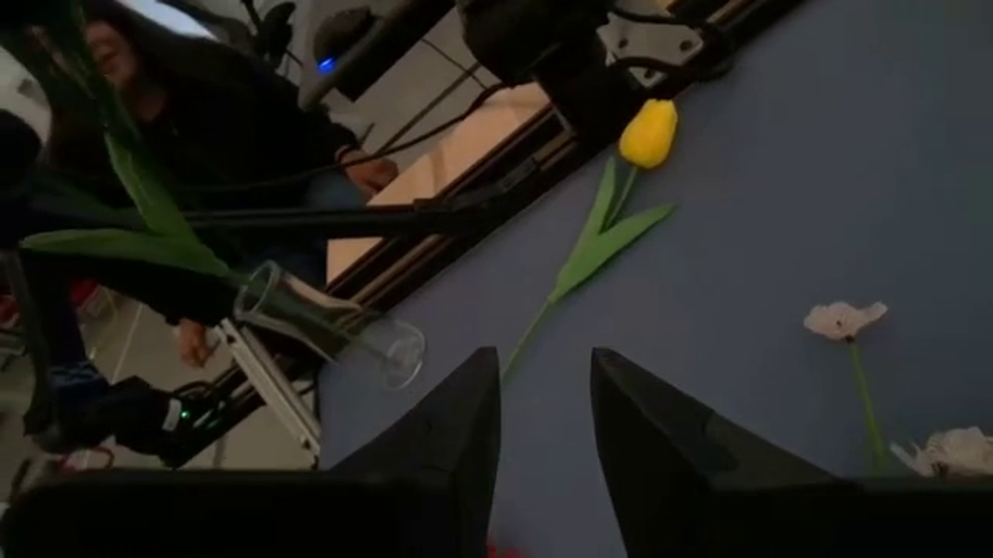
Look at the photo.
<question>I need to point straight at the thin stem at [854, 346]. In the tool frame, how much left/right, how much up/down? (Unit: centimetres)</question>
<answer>right: 15.6 cm / down: 5.7 cm</answer>
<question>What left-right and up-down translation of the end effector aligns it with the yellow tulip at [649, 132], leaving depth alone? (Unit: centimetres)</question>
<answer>right: 8.7 cm / up: 3.0 cm</answer>
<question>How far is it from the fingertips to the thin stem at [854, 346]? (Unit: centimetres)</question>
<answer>20.3 cm</answer>
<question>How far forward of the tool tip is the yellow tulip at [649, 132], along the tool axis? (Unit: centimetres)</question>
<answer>25.1 cm</answer>
